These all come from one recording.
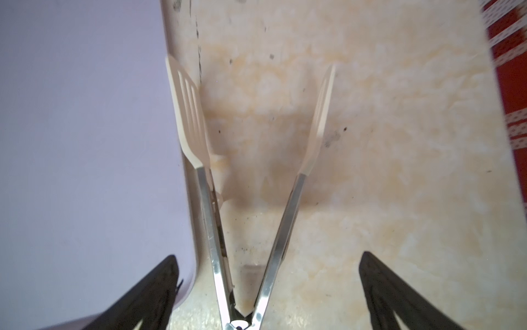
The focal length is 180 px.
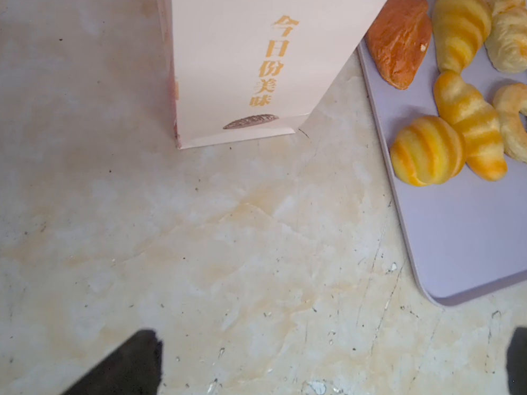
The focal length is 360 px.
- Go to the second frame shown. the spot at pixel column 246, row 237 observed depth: 33 centimetres.
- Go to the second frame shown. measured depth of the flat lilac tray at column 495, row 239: 37 centimetres.
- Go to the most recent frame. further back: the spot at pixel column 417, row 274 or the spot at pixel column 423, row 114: The spot at pixel column 423, row 114.
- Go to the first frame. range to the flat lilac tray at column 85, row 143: 18 centimetres.
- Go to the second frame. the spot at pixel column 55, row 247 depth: 30 centimetres.
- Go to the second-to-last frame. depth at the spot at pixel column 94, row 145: 18 centimetres.
